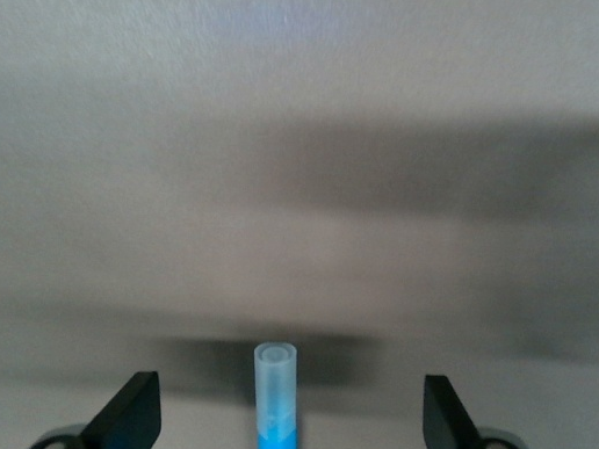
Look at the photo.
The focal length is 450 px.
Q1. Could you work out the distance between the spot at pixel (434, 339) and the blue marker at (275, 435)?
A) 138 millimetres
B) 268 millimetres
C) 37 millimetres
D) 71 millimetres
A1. D)

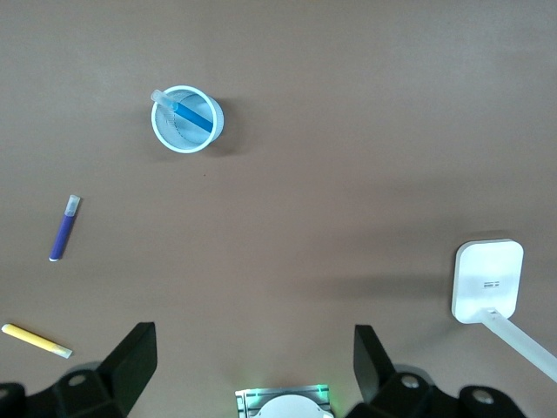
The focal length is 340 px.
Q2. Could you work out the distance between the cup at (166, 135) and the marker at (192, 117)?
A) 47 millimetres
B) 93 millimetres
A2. A)

